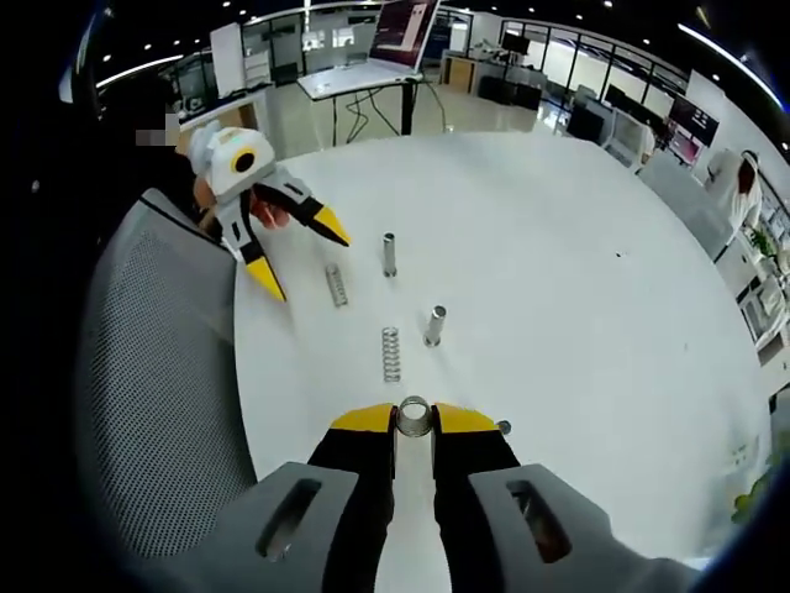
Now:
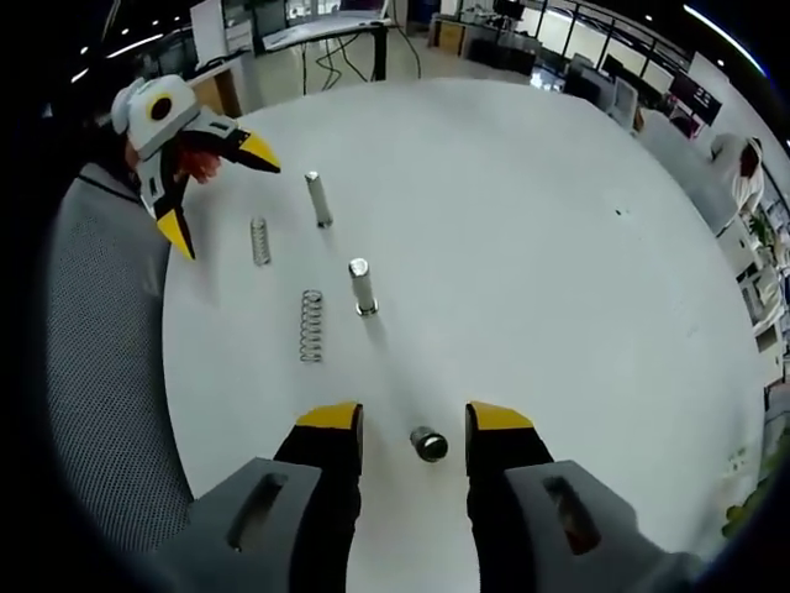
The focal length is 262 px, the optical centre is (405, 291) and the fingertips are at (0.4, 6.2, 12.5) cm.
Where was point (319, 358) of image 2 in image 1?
[399, 378]
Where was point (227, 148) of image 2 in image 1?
[300, 212]
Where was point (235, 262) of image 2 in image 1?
[312, 301]
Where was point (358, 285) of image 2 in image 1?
[433, 325]
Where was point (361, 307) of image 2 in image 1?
[428, 340]
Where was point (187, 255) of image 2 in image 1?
[279, 297]
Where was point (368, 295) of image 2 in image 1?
[437, 332]
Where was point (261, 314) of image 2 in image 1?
[345, 345]
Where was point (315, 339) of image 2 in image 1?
[395, 364]
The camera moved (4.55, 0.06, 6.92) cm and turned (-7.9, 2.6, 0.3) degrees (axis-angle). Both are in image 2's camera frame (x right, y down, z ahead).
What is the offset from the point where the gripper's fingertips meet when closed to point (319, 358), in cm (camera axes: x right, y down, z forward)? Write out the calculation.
Match in image 1: (399, 378)
Lens distortion: small
With the camera's turn undone = (399, 378) rotated by (7.9, -2.6, -0.3) degrees = (388, 340)
Disparity in x = 388 - 319 = 69 px
Pixels from centre = 388 - 405 = -17 px
Depth = (focal length × move right - pixels from centre × move ahead) / disparity = (262 × 4.55 - (-17) × 6.92) / 69 = (1192.1 - (-117.64)) / 69 = 1309.74 / 69 = 19.0 cm
Right of the camera ≈ -6.6 cm
Down from the camera ≈ 5.1 cm
From the fingertips = (right, down, depth) - fingertips = (-6.6, 5.1, 19.0) - (0.4, 6.2, 12.5) = (-7.0, -1.1, 6.5) cm
If I closed now, would that point be between the fingertips? no
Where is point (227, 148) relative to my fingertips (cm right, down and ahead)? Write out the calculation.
Match in image 1: (300, 212)
Lens distortion: too large to triangulate
Estimated depth ≈ 17.2 cm
Right of the camera ≈ -16.3 cm
Down from the camera ≈ -13.1 cm
From the fingertips = (right, down, depth) - fingertips = (-16.3, -13.1, 17.2) - (0.4, 6.2, 12.5) = (-16.7, -19.3, 4.7) cm
If I closed now, would that point be between the fingertips? no
